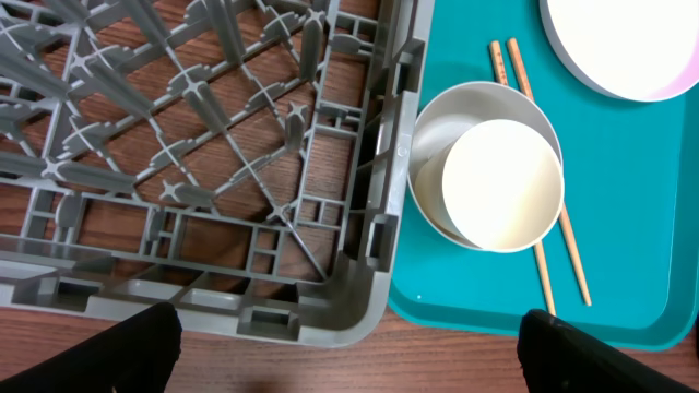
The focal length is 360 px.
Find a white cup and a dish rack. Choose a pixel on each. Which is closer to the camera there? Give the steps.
White cup: pixel (488, 183), depth ≈ 20.5 cm
Dish rack: pixel (67, 276), depth ≈ 17.4 cm
Depths: 17.4 < 20.5
Answer: dish rack
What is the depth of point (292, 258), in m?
0.26
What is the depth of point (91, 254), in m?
0.22
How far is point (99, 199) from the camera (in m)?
0.24
